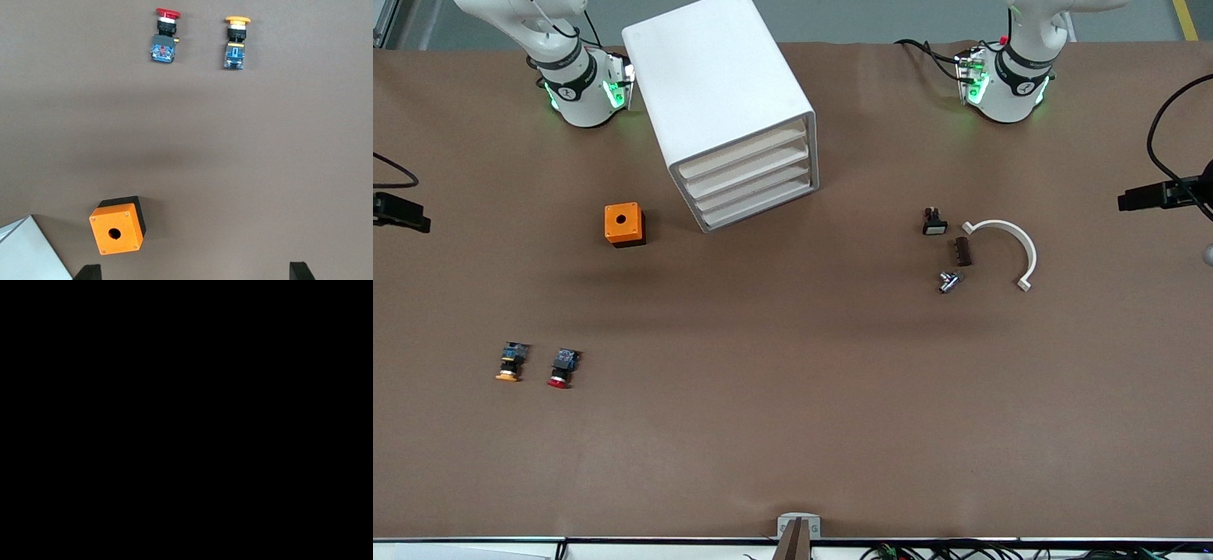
Query: Report the horizontal and vertical correction that brings the gripper in line with the button at pixel 166,34.
Result: left by 0.065 m / up by 0.203 m
Query: So how far away from us is the button at pixel 166,34 in this picture?
Result: 0.492 m
